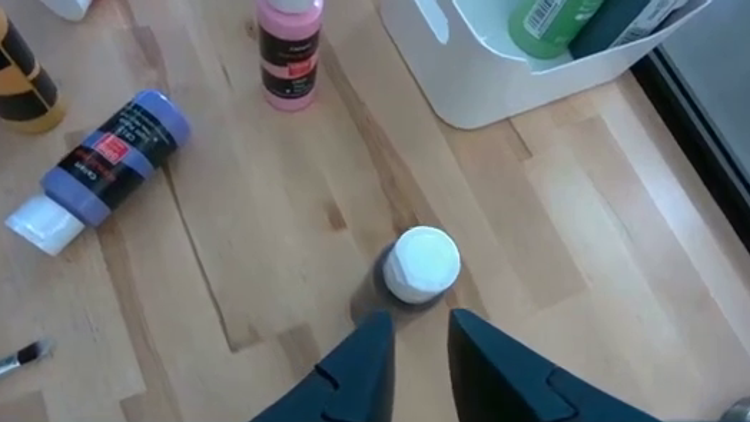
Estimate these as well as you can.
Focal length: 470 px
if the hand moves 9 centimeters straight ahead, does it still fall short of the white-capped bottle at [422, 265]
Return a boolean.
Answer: False
